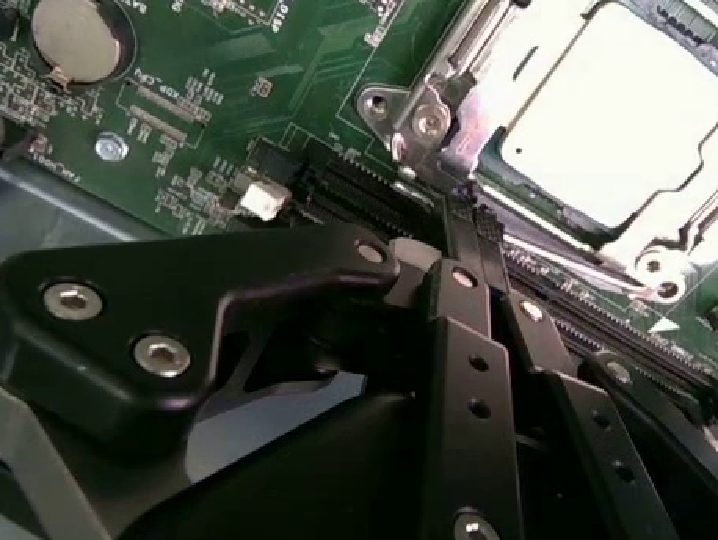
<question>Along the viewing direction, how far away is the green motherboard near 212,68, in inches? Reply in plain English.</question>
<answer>The distance from the camera to the green motherboard near 212,68 is 6.0 in.</answer>
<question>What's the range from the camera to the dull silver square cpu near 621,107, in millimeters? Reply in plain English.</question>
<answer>The range from the camera to the dull silver square cpu near 621,107 is 135 mm.</answer>
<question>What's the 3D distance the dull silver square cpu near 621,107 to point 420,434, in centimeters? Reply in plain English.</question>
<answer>The distance of the dull silver square cpu near 621,107 from point 420,434 is about 9.7 cm.</answer>
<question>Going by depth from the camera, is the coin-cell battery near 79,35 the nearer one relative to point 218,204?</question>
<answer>Yes.</answer>
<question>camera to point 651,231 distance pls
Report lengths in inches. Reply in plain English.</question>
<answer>From the viewpoint of this photo, point 651,231 is 5.9 in away.</answer>
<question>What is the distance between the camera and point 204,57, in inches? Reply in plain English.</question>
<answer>The camera sees point 204,57 at a depth of 5.9 in.</answer>
